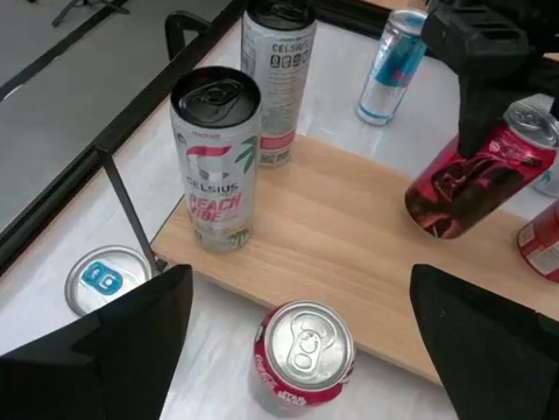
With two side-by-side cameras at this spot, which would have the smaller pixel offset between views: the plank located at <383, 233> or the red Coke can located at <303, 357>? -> the plank
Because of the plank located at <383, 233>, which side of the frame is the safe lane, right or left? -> left
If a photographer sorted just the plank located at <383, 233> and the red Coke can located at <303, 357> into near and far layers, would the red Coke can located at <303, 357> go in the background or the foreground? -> the foreground
